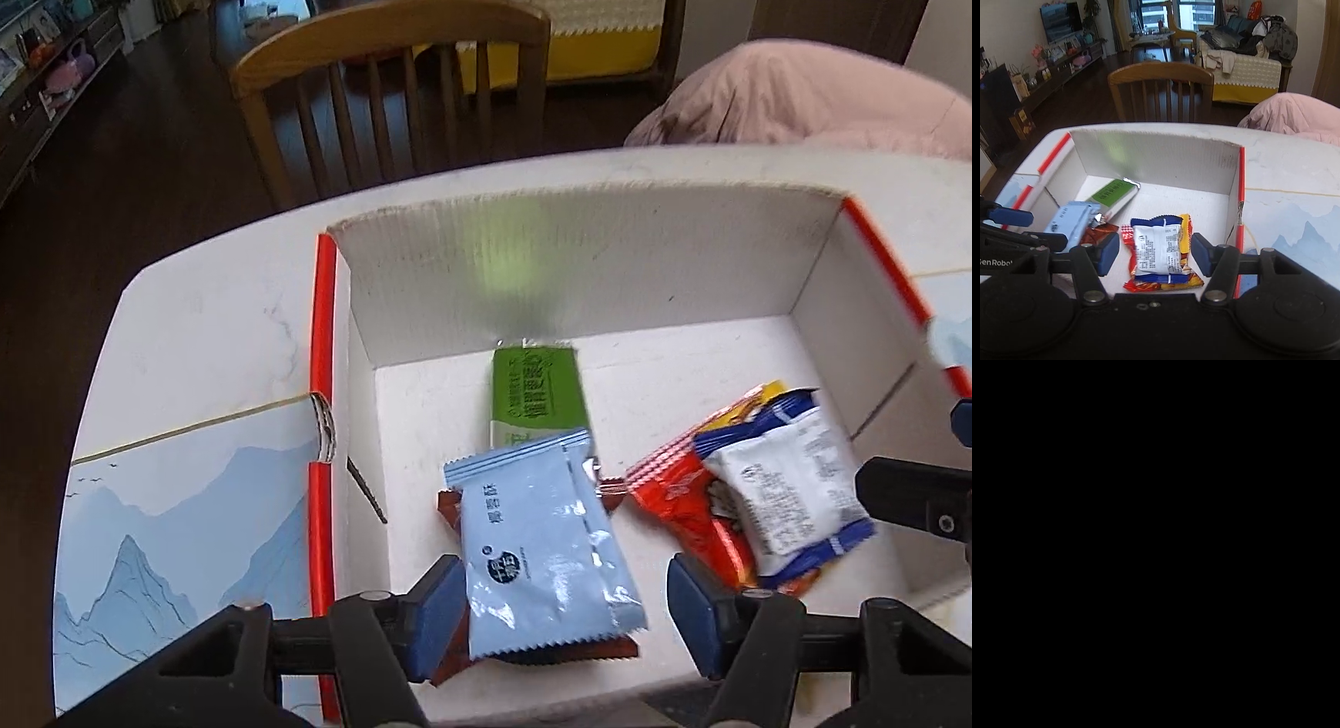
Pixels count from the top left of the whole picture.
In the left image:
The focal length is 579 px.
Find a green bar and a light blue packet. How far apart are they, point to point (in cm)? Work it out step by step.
Green bar: at (536, 399), depth ≈ 27.9 cm
Light blue packet: at (543, 542), depth ≈ 20.4 cm
Difference across the image ≈ 5.5 cm
Depth difference = 27.9 − 20.4 = 7.5 cm
Straight-line distance = √(difference across the image² + depth difference²) = √(5.5² + 7.5²) = 9.3 cm
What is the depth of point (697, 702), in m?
0.248
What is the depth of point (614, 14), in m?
1.500
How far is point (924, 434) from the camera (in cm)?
25.4
